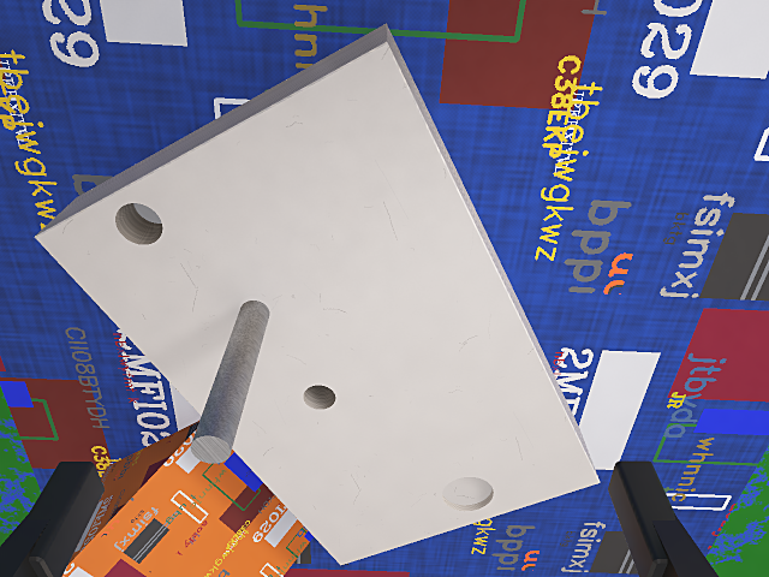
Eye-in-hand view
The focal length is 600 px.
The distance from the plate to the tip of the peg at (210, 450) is 69 millimeters.
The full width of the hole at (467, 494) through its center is 25 millimeters.
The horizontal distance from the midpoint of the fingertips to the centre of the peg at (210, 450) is 52 millimeters.
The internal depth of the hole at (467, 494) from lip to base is 3 millimeters.
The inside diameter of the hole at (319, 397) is 14 millimeters.
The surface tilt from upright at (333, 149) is 90°.
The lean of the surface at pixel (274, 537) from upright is 47°.
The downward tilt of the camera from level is 58°.
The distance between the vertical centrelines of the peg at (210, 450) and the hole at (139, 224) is 52 millimeters.
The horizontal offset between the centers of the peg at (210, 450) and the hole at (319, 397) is 49 millimeters.
